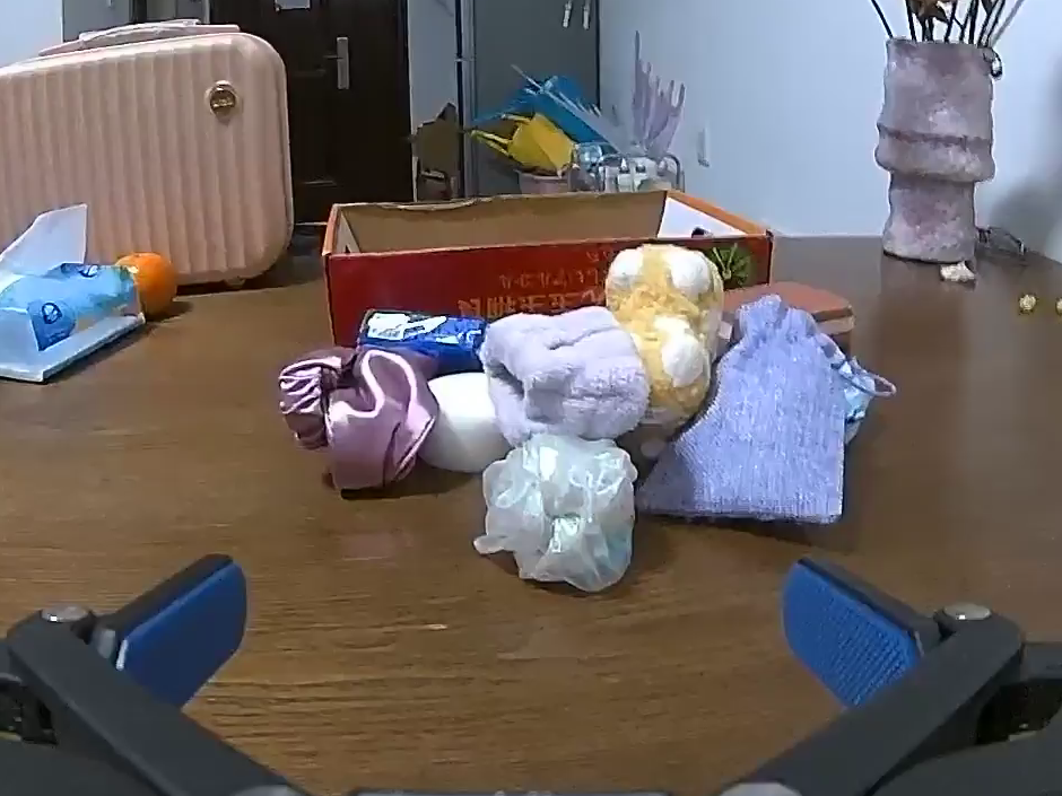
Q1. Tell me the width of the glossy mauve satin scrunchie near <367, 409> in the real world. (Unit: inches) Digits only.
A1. 2.8

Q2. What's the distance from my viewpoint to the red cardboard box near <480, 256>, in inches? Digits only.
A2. 22.6

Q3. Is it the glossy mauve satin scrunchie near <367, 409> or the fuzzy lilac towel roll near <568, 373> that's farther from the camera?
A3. glossy mauve satin scrunchie

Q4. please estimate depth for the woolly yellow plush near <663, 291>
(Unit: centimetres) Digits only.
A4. 40.8

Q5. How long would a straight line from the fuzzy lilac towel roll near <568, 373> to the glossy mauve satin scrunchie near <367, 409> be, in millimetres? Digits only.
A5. 107

